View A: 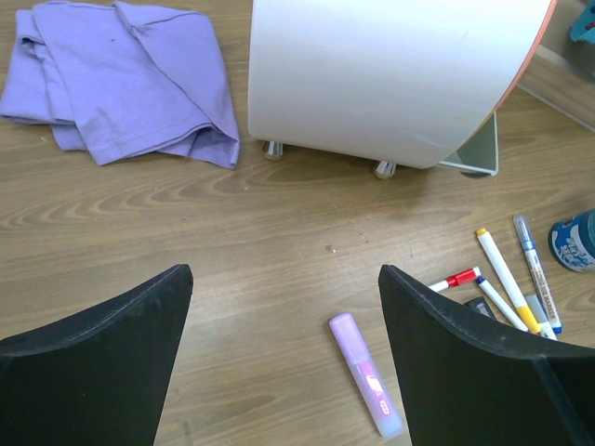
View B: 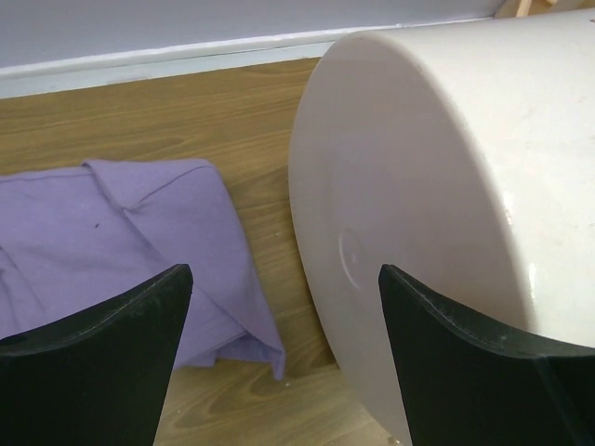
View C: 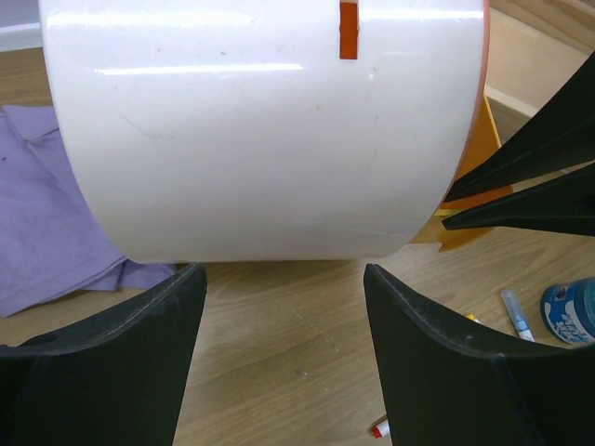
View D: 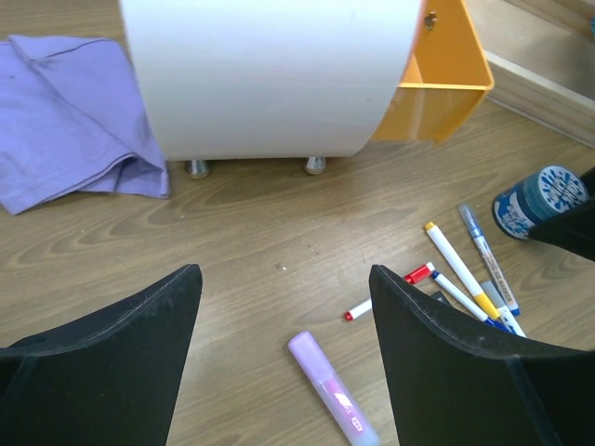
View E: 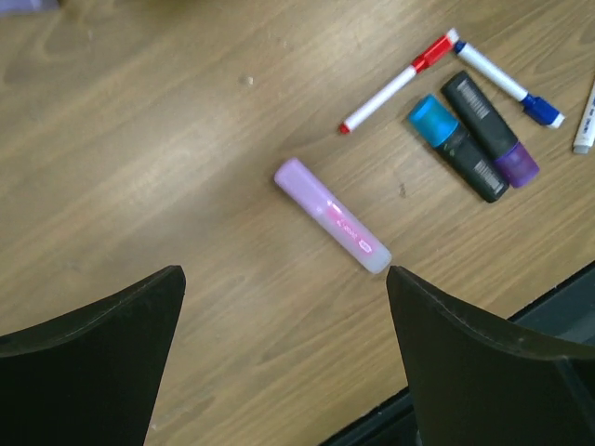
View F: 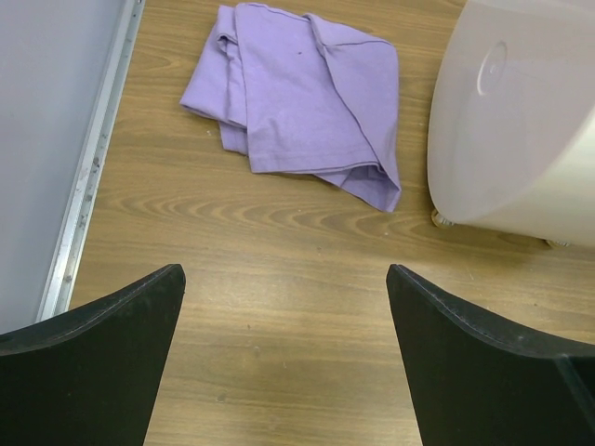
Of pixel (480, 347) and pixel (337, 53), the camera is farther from pixel (337, 53).
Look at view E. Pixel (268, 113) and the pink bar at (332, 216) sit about 3.6 inches from each other.
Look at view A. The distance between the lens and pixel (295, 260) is 14.6 inches.
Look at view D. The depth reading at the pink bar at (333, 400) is 12.5 inches.
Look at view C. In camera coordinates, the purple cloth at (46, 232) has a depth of 11.5 inches.
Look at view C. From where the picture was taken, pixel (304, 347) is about 13.0 inches away.
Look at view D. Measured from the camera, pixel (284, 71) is 8.6 inches away.
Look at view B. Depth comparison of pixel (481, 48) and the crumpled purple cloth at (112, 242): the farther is the crumpled purple cloth at (112, 242).
